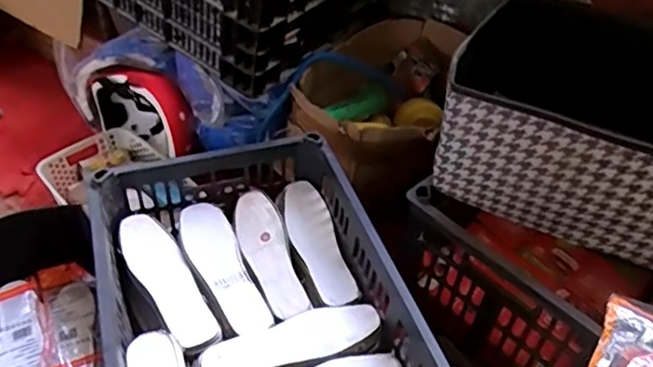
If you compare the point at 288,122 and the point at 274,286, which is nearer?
the point at 274,286

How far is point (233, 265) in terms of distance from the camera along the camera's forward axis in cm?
81.7

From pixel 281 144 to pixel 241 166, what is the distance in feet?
0.22

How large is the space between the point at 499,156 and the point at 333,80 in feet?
1.50

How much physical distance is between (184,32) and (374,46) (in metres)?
0.36

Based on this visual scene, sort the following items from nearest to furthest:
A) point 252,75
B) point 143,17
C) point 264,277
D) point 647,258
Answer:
point 647,258, point 264,277, point 252,75, point 143,17

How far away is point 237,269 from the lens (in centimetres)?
81.6

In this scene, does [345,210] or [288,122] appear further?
[288,122]

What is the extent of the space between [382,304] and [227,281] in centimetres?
21.2

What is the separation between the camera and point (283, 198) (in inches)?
36.49

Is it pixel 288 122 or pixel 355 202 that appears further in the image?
pixel 288 122

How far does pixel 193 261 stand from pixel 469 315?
411 millimetres

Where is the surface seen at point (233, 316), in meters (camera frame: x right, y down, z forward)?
(-0.121, 0.172, 0.768)

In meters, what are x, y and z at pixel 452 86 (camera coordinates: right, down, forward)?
(0.155, -0.120, 0.727)

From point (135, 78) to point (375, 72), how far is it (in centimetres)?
46.1

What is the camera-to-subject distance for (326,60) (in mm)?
1067

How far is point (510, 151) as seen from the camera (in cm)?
72.9

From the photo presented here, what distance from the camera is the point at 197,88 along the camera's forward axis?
104.4cm

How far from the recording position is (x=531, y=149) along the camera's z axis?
0.71m

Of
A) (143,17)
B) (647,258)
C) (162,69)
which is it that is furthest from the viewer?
(162,69)

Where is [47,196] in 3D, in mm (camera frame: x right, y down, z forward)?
(-538, 24, 1142)

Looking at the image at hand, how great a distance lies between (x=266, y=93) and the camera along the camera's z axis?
986 millimetres

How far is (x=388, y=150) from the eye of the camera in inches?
37.14
